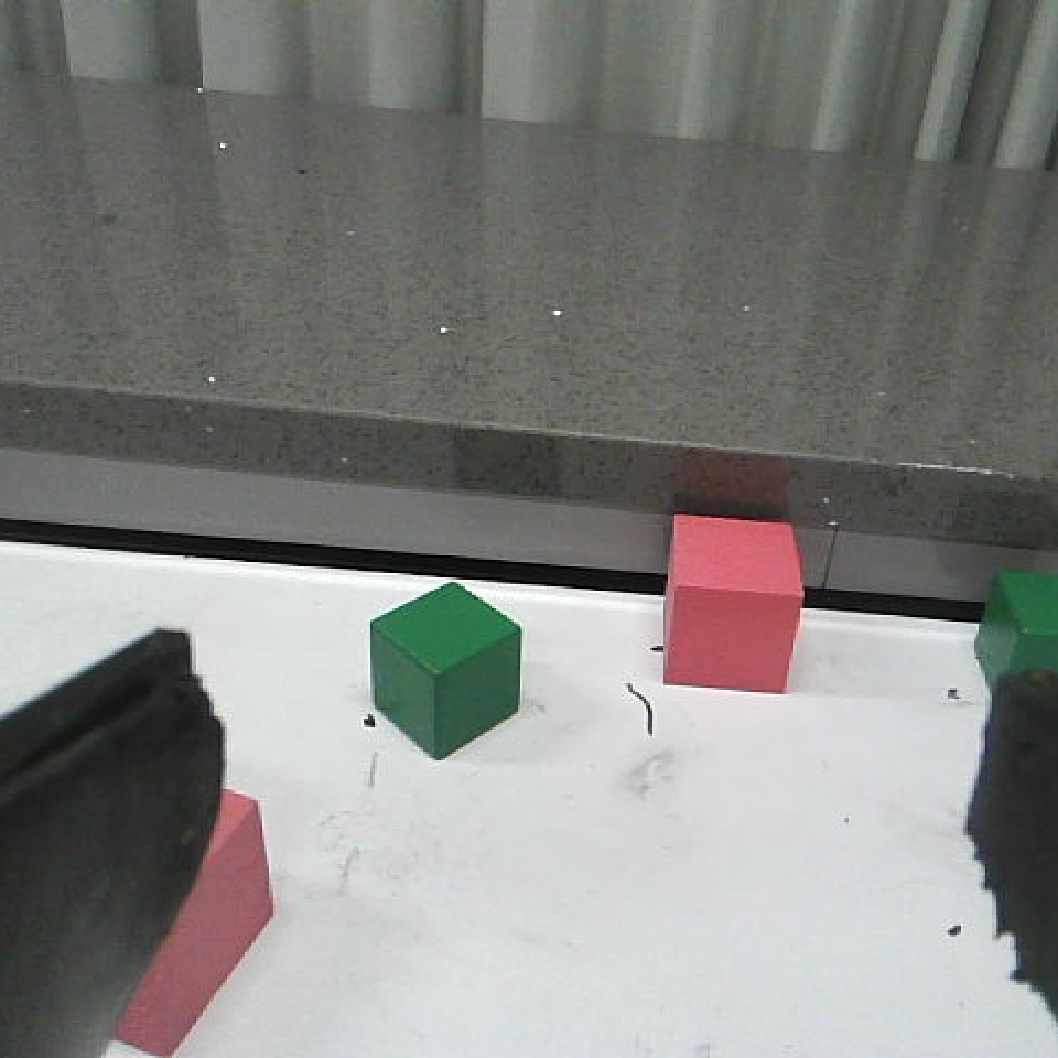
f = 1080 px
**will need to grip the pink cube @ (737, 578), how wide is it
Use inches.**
Around 2.4 in.

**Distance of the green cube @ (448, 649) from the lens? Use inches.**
Around 18.0 in.

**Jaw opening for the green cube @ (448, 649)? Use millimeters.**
Around 72 mm.

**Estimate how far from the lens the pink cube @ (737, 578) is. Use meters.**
Around 0.496 m.

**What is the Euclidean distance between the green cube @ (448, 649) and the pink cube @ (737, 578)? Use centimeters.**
Around 13.5 cm.

